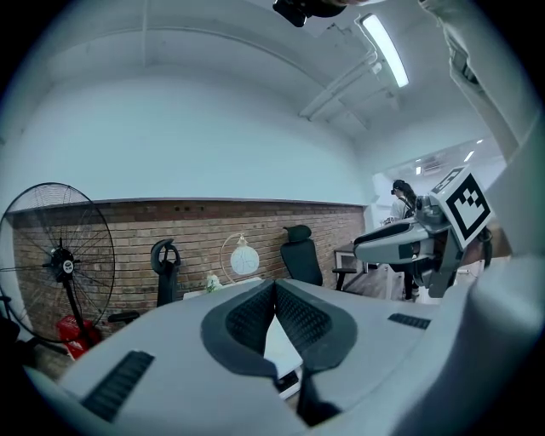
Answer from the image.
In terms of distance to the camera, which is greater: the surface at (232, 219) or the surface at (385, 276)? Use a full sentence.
Of the surface at (232, 219) and the surface at (385, 276), the more remote from the camera is the surface at (385, 276).
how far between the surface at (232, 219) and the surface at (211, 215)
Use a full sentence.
A string stretched from the surface at (232, 219) to the surface at (211, 215) would measure 0.17 m.
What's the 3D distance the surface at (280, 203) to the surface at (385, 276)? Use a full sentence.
The distance separating the surface at (280, 203) and the surface at (385, 276) is roughly 2.51 m.
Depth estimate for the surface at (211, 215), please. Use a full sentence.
The camera is separated from the surface at (211, 215) by 0.98 m.
